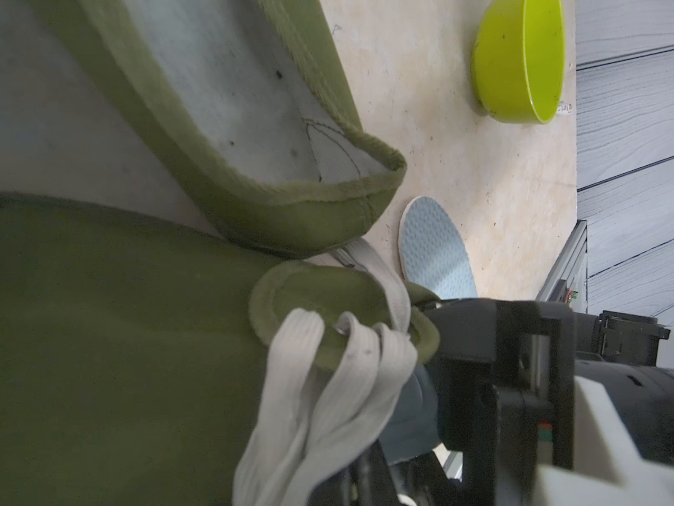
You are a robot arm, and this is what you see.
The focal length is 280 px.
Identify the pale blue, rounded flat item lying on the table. It looks like a shoe insole.
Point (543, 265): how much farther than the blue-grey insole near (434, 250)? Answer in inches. 8.6 in
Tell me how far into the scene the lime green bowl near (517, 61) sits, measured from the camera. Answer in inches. 8.5 in
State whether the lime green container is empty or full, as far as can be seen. It looks empty
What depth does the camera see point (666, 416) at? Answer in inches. 4.1 in
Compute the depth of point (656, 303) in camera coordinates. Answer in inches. 25.2 in
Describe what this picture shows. A close-up, sideways view shows an olive green canvas shoe with white laces near black gripper parts, with a pale blue insole and a lime green bowl on a light tabletop.
